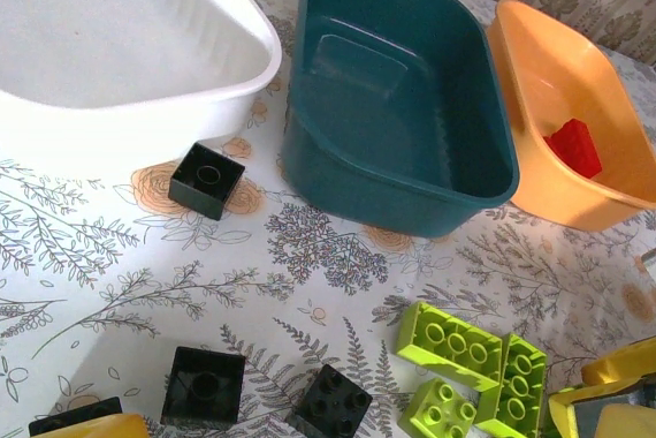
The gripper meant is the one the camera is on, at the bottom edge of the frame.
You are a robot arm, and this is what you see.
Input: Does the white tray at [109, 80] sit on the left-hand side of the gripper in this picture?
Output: yes
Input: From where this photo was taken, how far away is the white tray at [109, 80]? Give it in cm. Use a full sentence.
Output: The white tray at [109, 80] has a depth from the camera of 27.9 cm.
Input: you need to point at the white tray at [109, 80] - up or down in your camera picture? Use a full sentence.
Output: To aim directly at the white tray at [109, 80], the end effector must shift, in its own camera frame, up.
